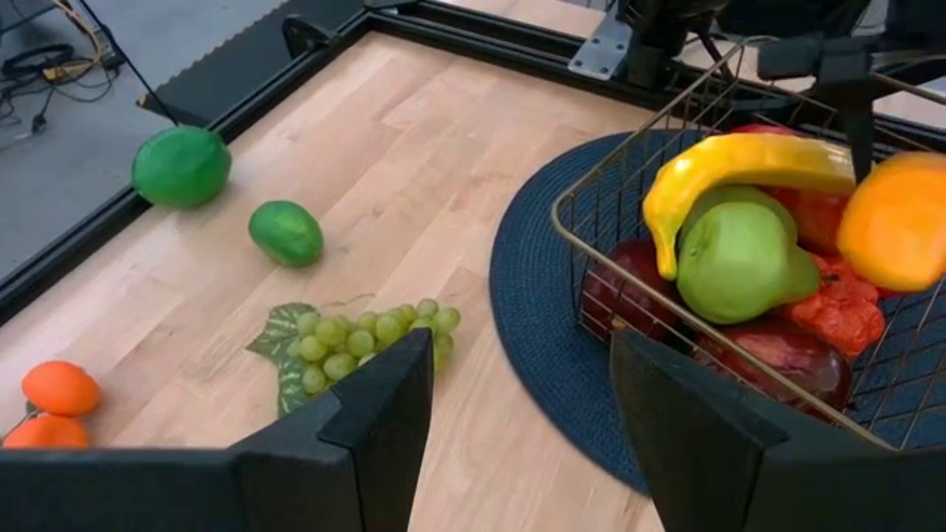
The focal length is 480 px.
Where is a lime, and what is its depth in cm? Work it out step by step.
Location: (182, 157)
Edges: (181, 126), (181, 207)
Apparent size = 207 - 126 = 81 px
Real size ≈ 7.4 cm
Depth = focal length · real size / apparent size = 480 · 7.4 / 81 = 43.9 cm
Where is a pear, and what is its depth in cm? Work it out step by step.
Location: (747, 271)
Edges: (718, 204), (761, 314)
Apparent size = √((761 - 718)² + (314 - 204)²) = 118 px
Real size ≈ 7.1 cm
Depth = focal length · real size / apparent size = 480 · 7.1 / 118 = 28.9 cm
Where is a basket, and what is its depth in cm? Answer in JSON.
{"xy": [895, 408], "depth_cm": 32.8}
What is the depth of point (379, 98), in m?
0.551
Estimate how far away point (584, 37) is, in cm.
60.8
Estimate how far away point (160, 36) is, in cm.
226.0
